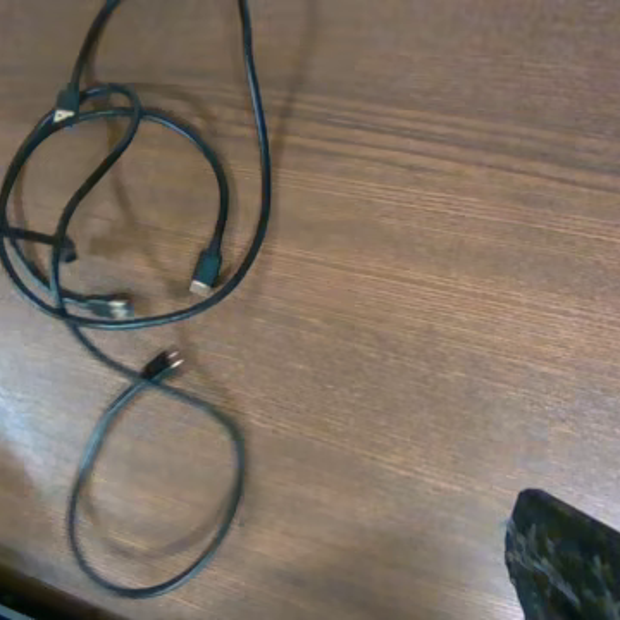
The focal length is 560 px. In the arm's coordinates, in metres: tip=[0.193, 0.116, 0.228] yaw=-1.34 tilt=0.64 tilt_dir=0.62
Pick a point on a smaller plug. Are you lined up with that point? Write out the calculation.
Smaller plug: at (207, 267)
Where the gripper would land if lowered straight down: (355, 431)
Gap right in the image ≈ -0.090 m
Gap up in the image ≈ 0.101 m
Image right, in the arm's axes = (cos(yaw), sin(yaw)) = (cos(-1.34), sin(-1.34)) = (0.229, -0.973)
Image up, in the arm's axes = (-sin(yaw), cos(yaw)) = (0.973, 0.229)
Move = gap right × image right + gap up × image up = -0.090 × (0.229, -0.973) + 0.101 × (0.973, 0.229) = (0.078, 0.111) m
New position = tip + move = (0.193, 0.116) + (0.078, 0.111) = (0.271, 0.227) m
Distance to move = √(0.078² + 0.111²) = 0.136 m
Lined up (within 0.02 m)? 0.136 ≥ 0.02, so no
